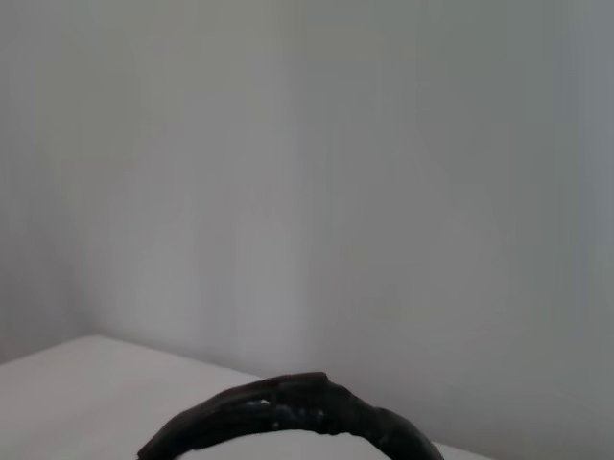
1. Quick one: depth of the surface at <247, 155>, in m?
0.556 metres, roughly.
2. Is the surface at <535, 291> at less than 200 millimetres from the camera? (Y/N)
N.
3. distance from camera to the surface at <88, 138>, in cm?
The surface at <88, 138> sits about 72.8 centimetres away.
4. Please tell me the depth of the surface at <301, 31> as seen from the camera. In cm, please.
Its depth is about 48.1 centimetres.
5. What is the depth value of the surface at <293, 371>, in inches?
I'd estimate 23.1 inches.
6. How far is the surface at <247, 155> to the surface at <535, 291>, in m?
Somewhere around 0.287 metres.
